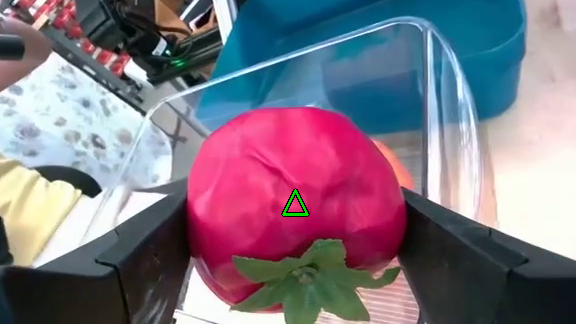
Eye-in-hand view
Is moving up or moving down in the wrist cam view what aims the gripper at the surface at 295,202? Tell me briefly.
Up, toward the surface at 295,202.
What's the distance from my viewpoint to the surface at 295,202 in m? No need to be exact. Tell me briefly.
Maybe 0.08 m.
